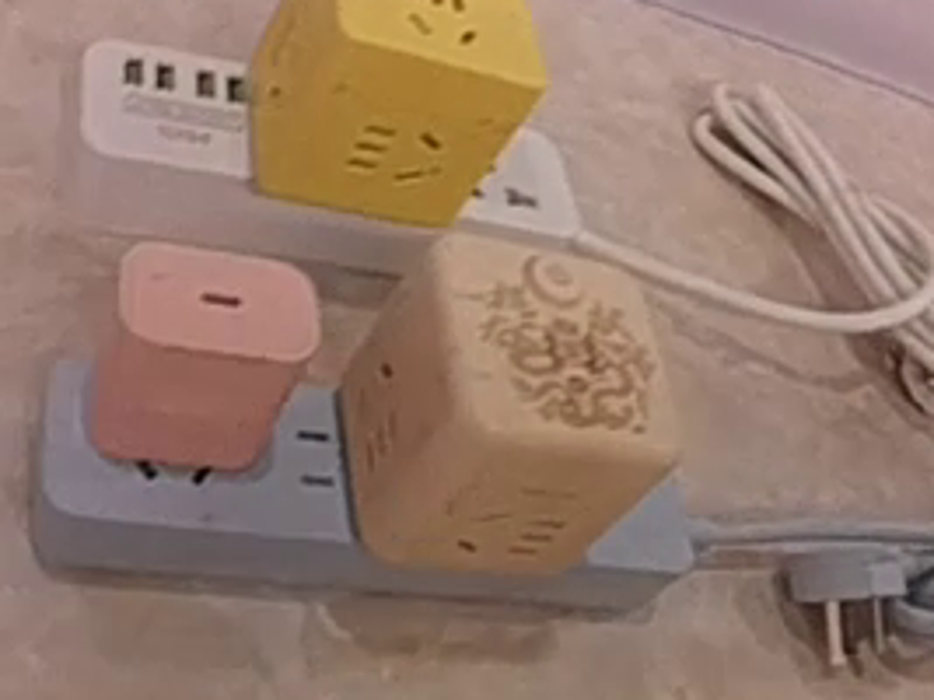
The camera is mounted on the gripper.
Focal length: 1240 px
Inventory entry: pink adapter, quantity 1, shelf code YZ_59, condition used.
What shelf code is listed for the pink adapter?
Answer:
YZ_59
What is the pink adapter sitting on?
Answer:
The pink adapter is on the bluish-grey power strip, next to the beige cube.
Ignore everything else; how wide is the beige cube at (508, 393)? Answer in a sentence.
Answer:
It's about 7.9cm across.
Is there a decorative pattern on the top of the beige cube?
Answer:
Yes, the top of the beige cube has a decorative pattern.
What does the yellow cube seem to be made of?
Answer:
Hard plastic
